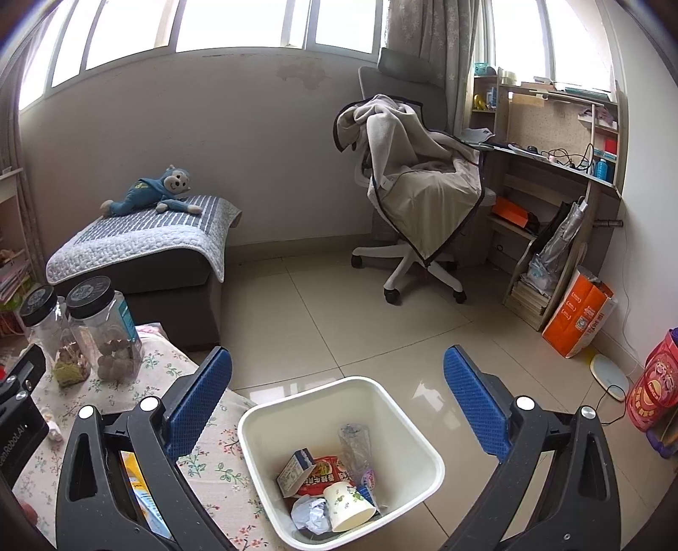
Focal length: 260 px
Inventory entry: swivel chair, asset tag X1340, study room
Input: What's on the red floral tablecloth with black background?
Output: The floral cloth actually has a white background, and two clear jars with black lids stand on it.
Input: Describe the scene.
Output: This is a bright room with curved windows and a shiny tiled floor. An office chair draped with a blanket stands by a cluttered desk, and a plush toy lies on a covered dark seat to the left. In front are a bin with some trash in it and a cloth-covered surface with jars.
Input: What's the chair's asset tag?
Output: The chair's asset tag is X1340.
Input: distance from pixel (145, 139) to the white trash bin at (428, 454) (cm)? Leave out the unit.
Output: 134.1
Input: Check whether pixel (373, 286) lies at a greater depth than pixel (384, 176).
Output: yes
Input: Check which of the office chair at (404, 86) and the white trash bin at (428, 454) is farther from the camera.
Output: office chair
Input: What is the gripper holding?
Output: Nothing; its jaws are open.
